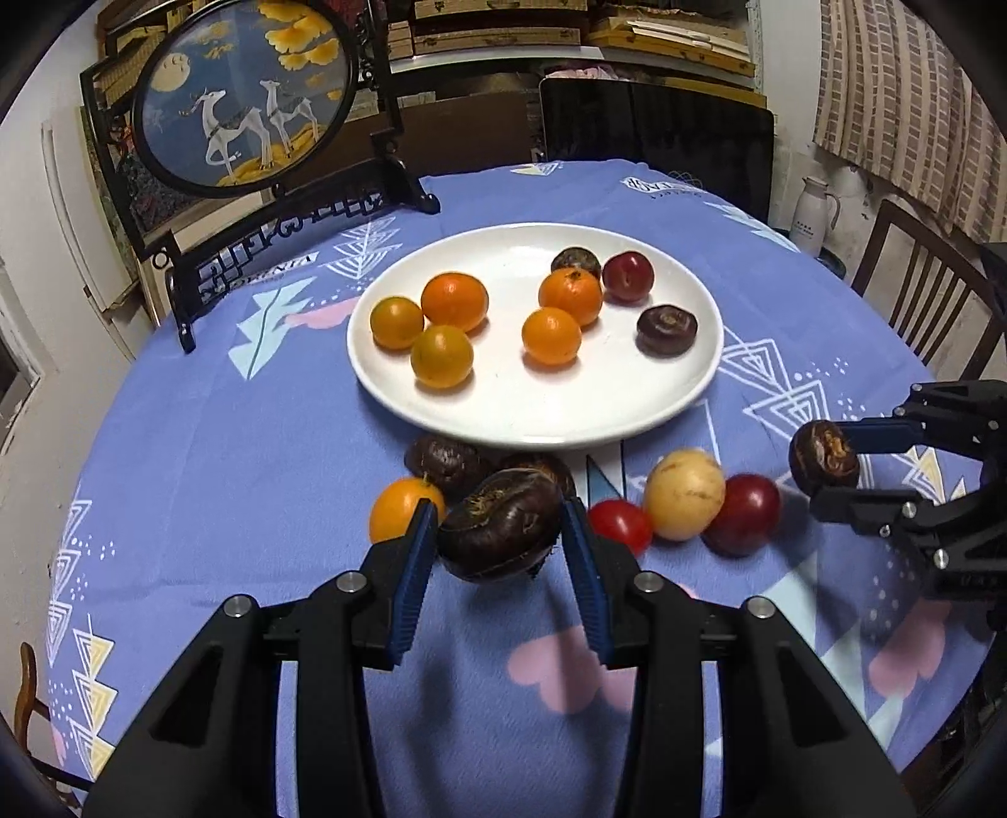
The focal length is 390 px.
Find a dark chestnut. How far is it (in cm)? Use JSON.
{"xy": [505, 526], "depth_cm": 10.7}
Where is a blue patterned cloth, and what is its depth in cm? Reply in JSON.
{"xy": [239, 464], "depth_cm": 21.9}
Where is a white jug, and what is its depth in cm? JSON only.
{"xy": [802, 236], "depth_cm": 95.0}
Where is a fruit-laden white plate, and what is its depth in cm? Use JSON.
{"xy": [613, 393], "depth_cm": 22.2}
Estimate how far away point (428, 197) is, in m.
0.47
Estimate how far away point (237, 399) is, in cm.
26.5
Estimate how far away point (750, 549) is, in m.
0.14
